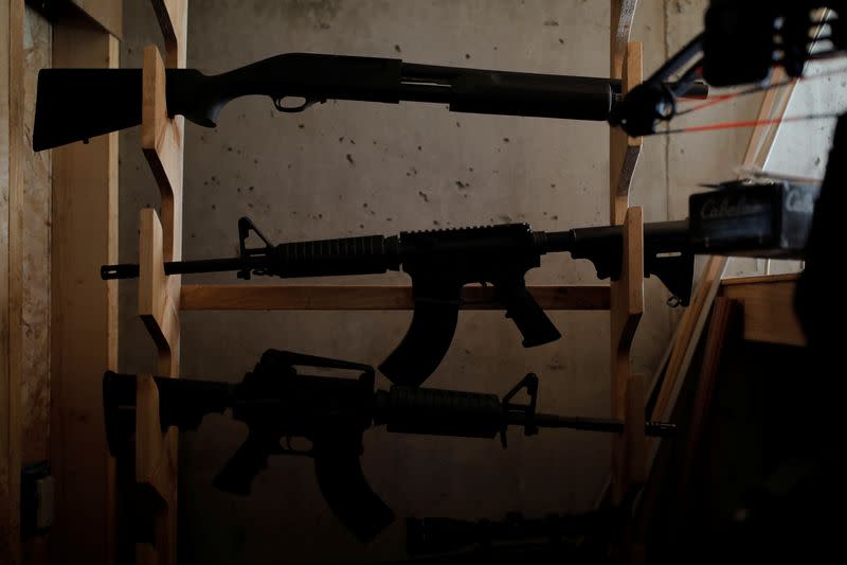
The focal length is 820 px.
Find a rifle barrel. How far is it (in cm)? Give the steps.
Pixel: (592, 424)
Opposite edges: (509, 418), (674, 430)
Span in the image = √((674 − 509)² + (430 − 418)²) = 165 px
Actual span ≈ 23.5 cm
Depth = focal length × actual span / span in the image = 820 × 23.5 / 165 = 116.8 cm
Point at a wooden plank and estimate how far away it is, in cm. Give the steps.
Pixel: (371, 297)
Opposite edges: (183, 297), (606, 297)
Span in the image = 606 − 183 = 423 px
Actual span ≈ 62.7 cm
Depth = focal length × actual span / span in the image = 820 × 62.7 / 423 = 121.5 cm
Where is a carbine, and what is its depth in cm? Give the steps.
Pixel: (452, 272)
Opposite edges: (105, 277), (689, 268)
Span in the image = √((689 − 105)² + (277 − 268)²) = 584 px
Actual span ≈ 85.6 cm
Depth = focal length × actual span / span in the image = 820 × 85.6 / 584 = 120.2 cm
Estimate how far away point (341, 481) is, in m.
1.266
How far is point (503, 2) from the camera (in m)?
1.639
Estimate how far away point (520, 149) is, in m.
1.633
